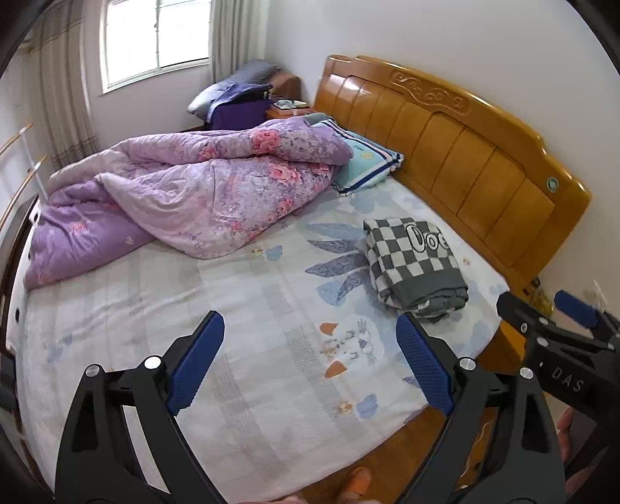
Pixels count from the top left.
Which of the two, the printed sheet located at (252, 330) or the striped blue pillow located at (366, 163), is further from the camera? the striped blue pillow
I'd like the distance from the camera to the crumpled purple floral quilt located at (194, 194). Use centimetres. around 74.7 cm
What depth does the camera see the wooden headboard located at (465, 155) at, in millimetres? around 778 mm
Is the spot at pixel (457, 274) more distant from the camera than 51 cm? yes
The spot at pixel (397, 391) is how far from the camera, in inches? around 19.8 in
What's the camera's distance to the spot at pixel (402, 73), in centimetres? around 89.3 cm
